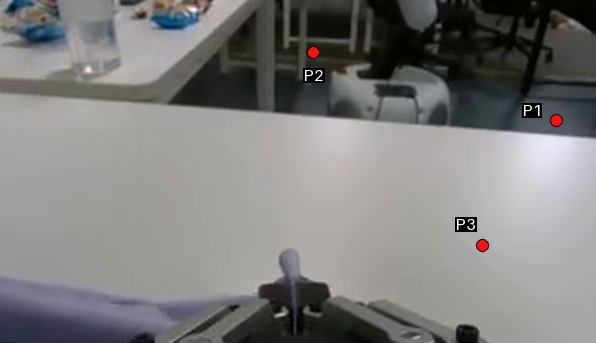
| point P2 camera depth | 12 feet |
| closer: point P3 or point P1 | point P3 |
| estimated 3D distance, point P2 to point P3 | 11 feet |
